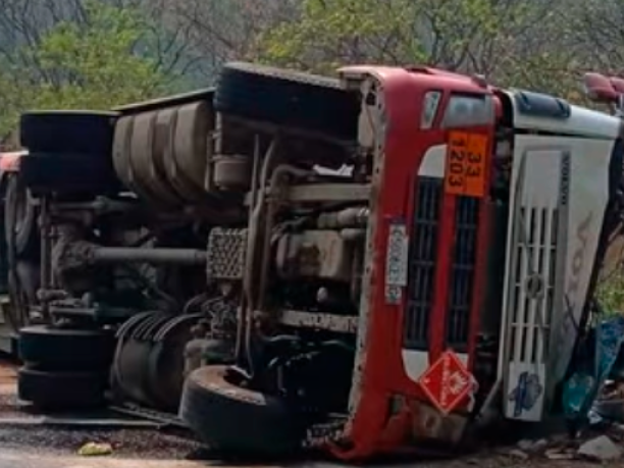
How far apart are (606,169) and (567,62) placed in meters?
11.9

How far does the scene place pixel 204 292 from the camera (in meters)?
10.6

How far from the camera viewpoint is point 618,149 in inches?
324

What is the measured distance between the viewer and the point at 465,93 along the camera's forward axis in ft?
25.4

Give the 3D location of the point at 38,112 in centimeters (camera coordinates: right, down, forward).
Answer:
(-213, -94, 1156)

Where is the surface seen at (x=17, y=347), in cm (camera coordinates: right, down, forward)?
(-233, 90, 1171)

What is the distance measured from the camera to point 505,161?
785 cm

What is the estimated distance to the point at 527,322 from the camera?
25.6ft

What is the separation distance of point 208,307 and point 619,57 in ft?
34.7

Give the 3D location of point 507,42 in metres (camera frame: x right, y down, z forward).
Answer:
(2.82, -2.77, 21.15)

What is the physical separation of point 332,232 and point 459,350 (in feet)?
3.17

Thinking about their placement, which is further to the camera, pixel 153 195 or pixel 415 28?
pixel 415 28

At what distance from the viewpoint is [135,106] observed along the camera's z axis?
10.7 metres

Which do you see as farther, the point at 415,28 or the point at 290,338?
the point at 415,28

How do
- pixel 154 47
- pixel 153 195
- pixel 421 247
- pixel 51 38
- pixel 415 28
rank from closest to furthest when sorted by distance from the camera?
pixel 421 247 < pixel 153 195 < pixel 415 28 < pixel 51 38 < pixel 154 47

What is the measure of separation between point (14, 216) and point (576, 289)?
6.56 meters

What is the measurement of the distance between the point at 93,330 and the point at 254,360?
271 cm

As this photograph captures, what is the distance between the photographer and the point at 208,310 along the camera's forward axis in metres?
9.76

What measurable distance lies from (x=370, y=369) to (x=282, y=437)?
2.23 feet

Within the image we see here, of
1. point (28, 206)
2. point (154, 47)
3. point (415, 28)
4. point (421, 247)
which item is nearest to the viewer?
point (421, 247)

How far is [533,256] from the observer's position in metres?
7.83

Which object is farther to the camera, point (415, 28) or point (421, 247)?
point (415, 28)

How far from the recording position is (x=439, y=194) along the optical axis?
7651 mm
